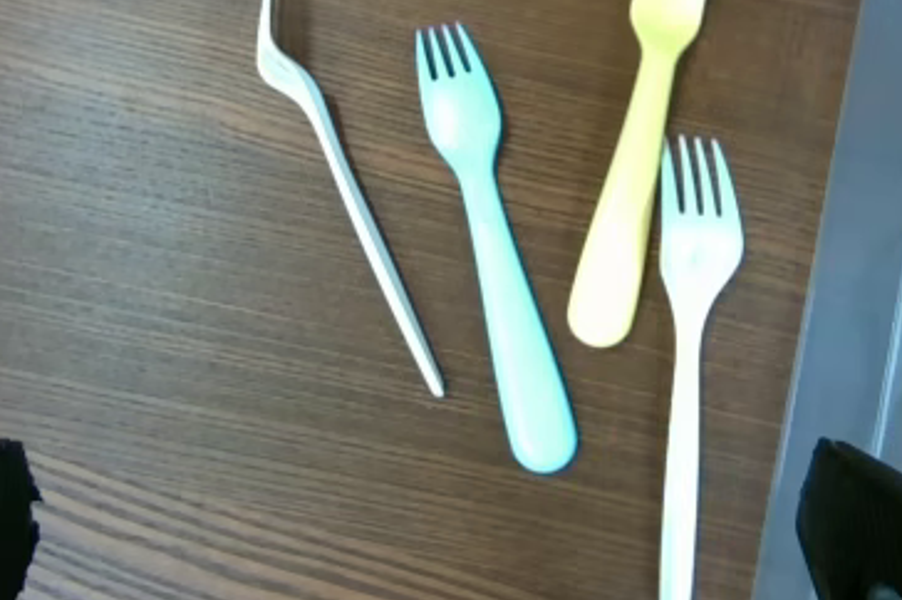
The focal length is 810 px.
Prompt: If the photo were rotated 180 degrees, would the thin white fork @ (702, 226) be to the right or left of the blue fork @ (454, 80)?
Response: left

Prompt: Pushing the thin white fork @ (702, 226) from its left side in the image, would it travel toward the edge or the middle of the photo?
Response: the edge

